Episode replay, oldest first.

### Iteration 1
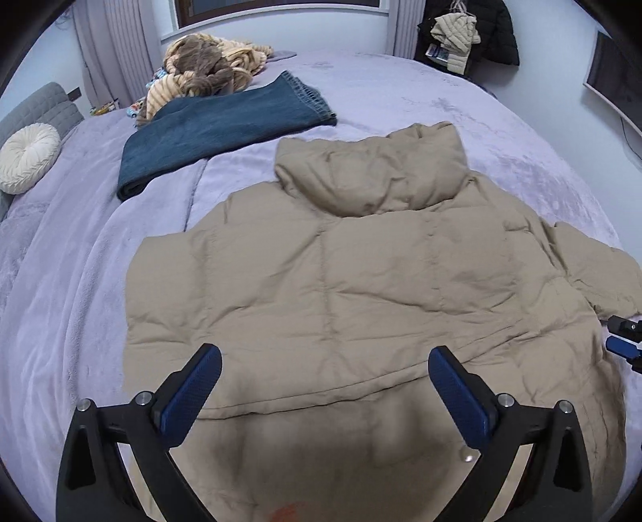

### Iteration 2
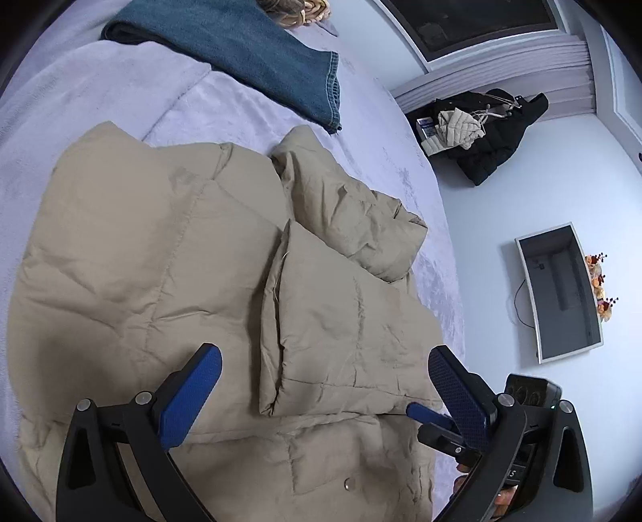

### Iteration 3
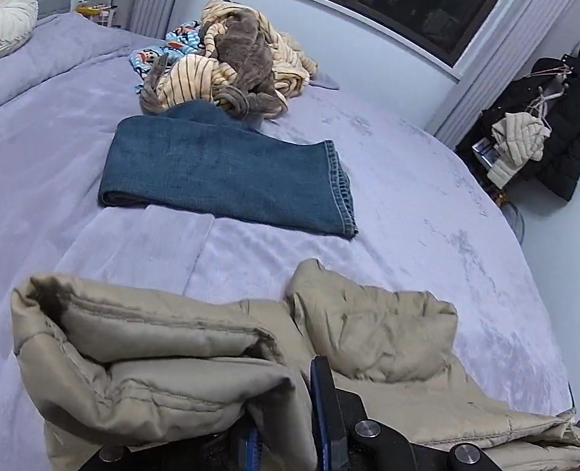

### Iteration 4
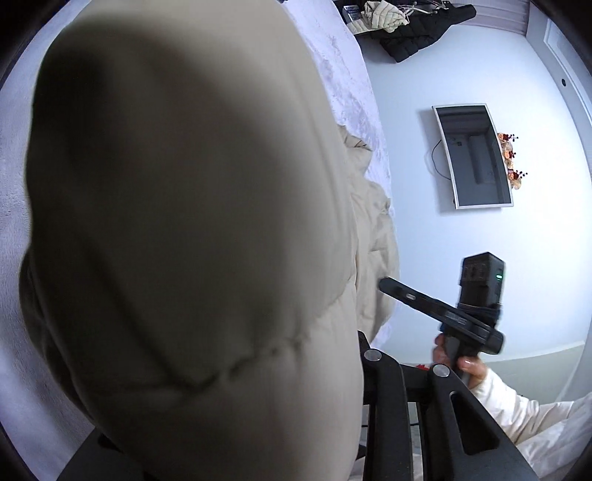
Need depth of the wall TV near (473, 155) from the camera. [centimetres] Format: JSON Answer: {"result_cm": 106.1}
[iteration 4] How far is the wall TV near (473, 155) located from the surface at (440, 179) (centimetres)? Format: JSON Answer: {"result_cm": 30.4}
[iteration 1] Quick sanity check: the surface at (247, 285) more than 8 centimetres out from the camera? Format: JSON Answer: {"result": true}
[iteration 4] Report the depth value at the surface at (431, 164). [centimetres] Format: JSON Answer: {"result_cm": 126.8}
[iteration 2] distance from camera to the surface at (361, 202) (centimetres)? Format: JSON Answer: {"result_cm": 27.5}
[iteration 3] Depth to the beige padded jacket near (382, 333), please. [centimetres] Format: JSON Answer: {"result_cm": 36.9}
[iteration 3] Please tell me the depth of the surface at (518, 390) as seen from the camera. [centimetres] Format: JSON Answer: {"result_cm": 46.1}
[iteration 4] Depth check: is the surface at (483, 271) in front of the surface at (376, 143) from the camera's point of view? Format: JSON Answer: {"result": true}
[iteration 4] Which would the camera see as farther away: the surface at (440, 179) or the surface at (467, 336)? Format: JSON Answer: {"result": "surface at (440, 179)"}
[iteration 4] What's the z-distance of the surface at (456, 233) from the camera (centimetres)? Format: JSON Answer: {"result_cm": 123.8}
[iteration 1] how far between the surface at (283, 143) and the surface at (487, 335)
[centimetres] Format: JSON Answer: {"result_cm": 30.1}
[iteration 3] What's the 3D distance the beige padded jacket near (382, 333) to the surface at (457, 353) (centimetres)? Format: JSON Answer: {"result_cm": 19.7}
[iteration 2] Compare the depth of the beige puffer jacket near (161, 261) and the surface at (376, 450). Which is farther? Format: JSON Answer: {"result": "surface at (376, 450)"}
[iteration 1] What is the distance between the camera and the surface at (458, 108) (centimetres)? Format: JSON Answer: {"result_cm": 50.5}
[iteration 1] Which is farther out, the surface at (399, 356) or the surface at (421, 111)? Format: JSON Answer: {"result": "surface at (421, 111)"}
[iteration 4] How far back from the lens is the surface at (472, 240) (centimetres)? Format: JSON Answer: {"result_cm": 117.8}
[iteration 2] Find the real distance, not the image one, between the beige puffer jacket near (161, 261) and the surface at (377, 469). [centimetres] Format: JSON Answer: {"result_cm": 27.8}
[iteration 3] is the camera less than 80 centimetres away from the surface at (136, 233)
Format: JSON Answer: {"result": true}
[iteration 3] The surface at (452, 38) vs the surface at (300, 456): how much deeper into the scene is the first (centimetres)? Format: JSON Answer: {"result_cm": 133.6}
